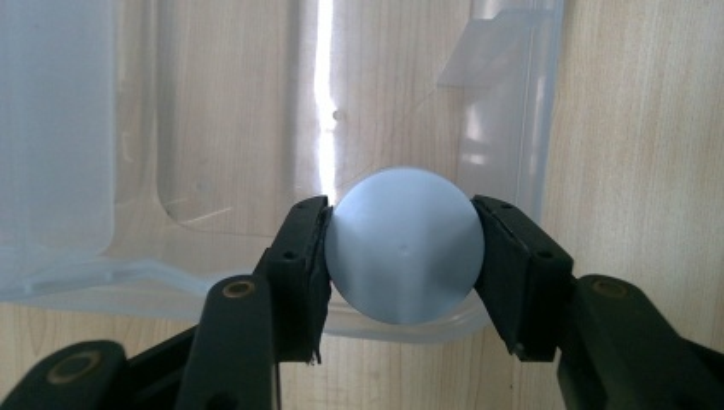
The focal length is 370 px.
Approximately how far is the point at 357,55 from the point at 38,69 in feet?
0.620

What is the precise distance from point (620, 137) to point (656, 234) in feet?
0.190

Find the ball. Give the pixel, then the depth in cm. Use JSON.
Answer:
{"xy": [405, 246], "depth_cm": 9.0}

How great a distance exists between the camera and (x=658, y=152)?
7.81 inches

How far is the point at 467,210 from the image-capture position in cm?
9.1

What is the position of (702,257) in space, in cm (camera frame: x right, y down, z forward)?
(18.8, 2.9, 20.3)

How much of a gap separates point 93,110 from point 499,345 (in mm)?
277

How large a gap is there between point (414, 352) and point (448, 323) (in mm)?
27

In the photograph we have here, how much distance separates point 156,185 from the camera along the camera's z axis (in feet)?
0.722

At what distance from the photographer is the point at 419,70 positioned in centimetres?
20.2

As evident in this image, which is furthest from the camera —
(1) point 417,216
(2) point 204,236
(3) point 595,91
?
(2) point 204,236

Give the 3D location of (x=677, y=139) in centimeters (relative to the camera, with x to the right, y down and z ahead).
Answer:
(16.9, -3.5, 19.7)

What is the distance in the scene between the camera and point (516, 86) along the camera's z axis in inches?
7.85

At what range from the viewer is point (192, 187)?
0.219 meters

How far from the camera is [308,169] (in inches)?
8.37

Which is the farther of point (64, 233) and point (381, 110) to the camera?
point (64, 233)

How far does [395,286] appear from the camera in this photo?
9.1 cm

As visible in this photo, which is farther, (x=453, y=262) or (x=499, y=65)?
(x=499, y=65)
